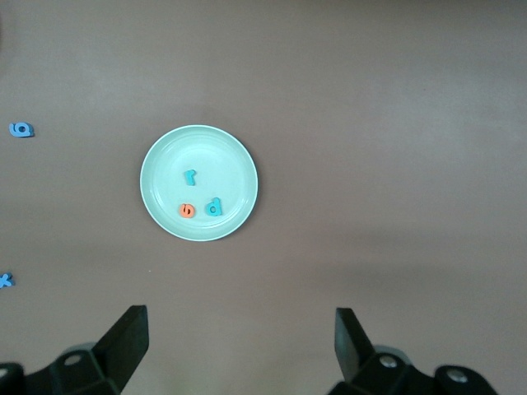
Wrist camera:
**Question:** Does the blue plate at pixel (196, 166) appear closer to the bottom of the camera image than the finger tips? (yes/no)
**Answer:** No.

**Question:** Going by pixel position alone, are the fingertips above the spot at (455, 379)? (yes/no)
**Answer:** Yes.

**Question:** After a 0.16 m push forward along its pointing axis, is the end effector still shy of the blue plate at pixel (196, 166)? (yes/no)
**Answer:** Yes.

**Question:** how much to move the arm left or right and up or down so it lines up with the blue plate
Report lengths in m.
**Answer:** Left by 0.106 m, then up by 0.070 m.

